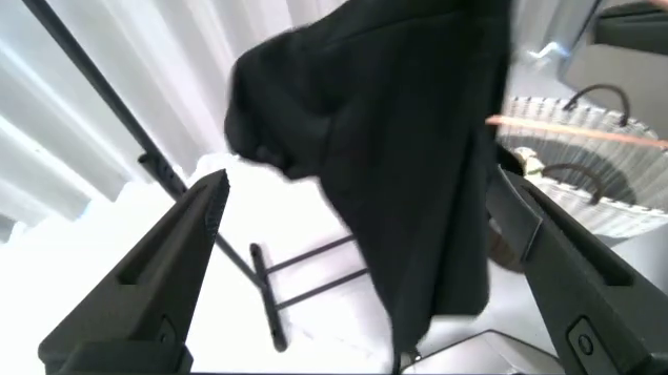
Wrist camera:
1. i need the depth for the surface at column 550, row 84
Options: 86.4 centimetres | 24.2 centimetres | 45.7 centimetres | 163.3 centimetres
163.3 centimetres
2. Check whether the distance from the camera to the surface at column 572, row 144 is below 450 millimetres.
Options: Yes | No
No
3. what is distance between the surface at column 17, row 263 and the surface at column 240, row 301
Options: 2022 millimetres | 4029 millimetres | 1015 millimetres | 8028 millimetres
1015 millimetres
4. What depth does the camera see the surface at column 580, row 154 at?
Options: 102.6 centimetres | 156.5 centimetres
102.6 centimetres
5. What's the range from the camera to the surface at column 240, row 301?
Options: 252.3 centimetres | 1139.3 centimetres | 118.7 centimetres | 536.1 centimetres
118.7 centimetres
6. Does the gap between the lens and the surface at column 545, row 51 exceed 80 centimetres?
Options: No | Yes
Yes
